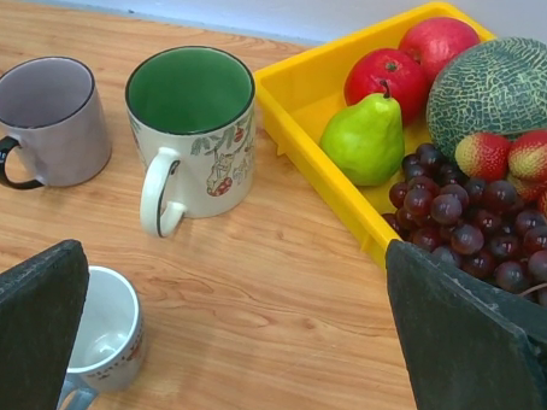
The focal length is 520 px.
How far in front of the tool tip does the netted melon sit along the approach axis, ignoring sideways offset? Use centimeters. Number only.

23.0

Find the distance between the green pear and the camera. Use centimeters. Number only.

42.7

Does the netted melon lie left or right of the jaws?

right

